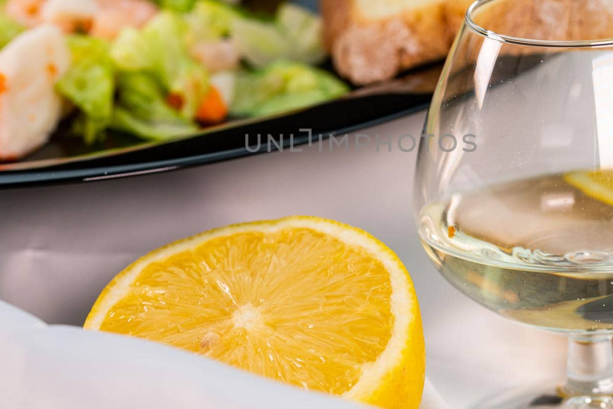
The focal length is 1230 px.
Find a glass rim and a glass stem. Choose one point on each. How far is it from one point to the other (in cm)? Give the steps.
Glass rim: at (581, 43), depth ~ 23.4 cm
Glass stem: at (591, 367), depth ~ 25.7 cm
Gap across the image ~ 6.6 cm
Depth gap = 25.7 - 23.4 = 2.3 cm
Distance = sqrt(gap across the image**2 + depth gap**2) = sqrt(6.6**2 + 2.3**2) = 7.0 cm
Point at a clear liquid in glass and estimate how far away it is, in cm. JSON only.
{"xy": [576, 254], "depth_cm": 24.8}
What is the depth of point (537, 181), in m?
0.257
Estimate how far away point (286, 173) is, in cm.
32.7
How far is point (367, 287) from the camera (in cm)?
26.0
